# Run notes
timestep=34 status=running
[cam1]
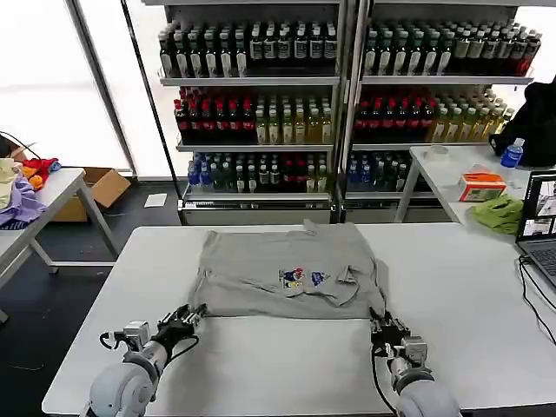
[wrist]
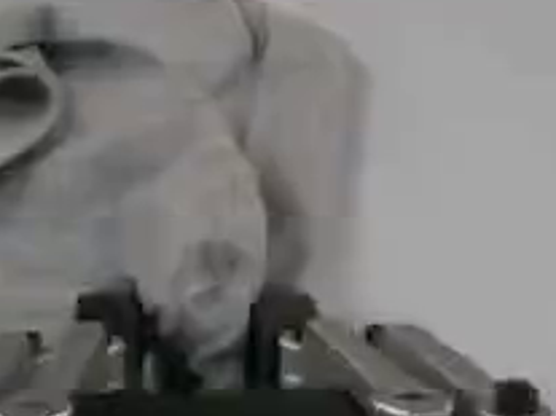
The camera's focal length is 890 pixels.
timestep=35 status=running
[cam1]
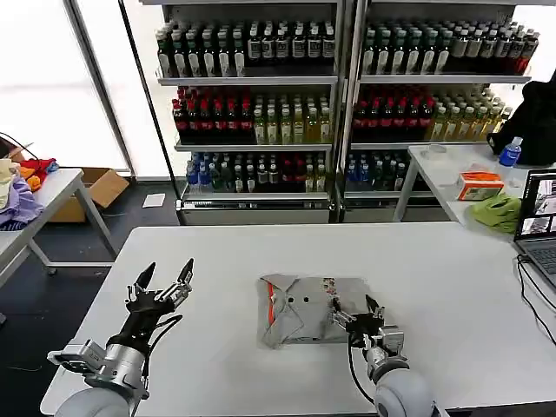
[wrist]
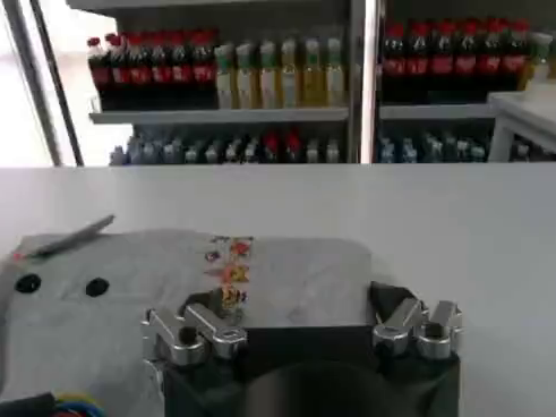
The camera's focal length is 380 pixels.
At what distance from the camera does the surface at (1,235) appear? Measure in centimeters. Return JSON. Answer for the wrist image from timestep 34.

{"result_cm": 24.1}

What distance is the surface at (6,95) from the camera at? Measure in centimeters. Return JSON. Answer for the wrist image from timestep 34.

{"result_cm": 29.1}

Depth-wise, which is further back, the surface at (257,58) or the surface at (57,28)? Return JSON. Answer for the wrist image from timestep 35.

{"result": "surface at (57,28)"}

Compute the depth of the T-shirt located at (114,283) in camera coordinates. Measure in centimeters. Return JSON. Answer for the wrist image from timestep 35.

{"result_cm": 27.1}

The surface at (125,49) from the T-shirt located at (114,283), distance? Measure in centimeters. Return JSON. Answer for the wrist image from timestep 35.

{"result_cm": 120.8}

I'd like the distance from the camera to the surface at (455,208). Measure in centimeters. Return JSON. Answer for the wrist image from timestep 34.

{"result_cm": 28.5}

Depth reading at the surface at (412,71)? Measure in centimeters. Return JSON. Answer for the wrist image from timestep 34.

{"result_cm": 36.0}

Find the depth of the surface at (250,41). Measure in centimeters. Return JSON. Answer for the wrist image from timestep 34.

{"result_cm": 36.1}

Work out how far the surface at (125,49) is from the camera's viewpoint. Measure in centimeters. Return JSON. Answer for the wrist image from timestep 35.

{"result_cm": 125.8}

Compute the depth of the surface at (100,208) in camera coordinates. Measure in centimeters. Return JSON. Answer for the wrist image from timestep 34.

{"result_cm": 25.7}

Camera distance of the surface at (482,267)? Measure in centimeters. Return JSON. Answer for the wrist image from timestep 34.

{"result_cm": 26.3}

